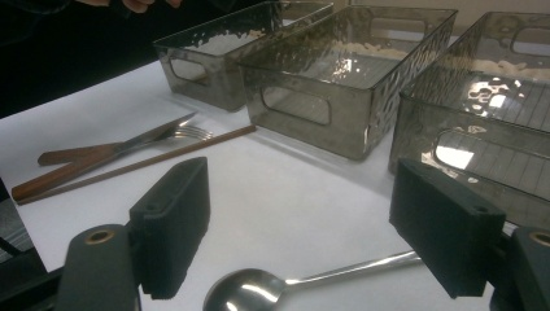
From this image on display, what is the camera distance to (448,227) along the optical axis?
0.072 m

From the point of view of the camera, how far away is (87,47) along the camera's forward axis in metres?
0.619

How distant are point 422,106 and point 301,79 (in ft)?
0.339

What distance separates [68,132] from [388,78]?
409 millimetres

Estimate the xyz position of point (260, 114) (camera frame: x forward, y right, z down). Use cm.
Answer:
(32.3, -1.6, -4.7)

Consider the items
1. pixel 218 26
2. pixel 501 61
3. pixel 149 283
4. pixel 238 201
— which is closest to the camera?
pixel 149 283

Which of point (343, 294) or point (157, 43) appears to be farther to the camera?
point (157, 43)

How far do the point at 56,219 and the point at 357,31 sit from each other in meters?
0.473

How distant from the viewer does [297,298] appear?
17.9 cm

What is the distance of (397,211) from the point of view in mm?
94

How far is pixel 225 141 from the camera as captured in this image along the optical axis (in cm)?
32.3

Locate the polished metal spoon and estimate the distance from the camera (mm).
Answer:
(253, 292), 184 mm

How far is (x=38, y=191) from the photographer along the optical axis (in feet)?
0.960

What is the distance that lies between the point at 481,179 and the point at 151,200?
21.5 cm

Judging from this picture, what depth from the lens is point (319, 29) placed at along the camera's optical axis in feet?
1.348

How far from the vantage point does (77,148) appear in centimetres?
33.8

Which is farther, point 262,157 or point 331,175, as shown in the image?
point 262,157

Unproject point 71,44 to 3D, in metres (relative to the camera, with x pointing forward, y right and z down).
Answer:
(0.606, -0.438, -0.240)
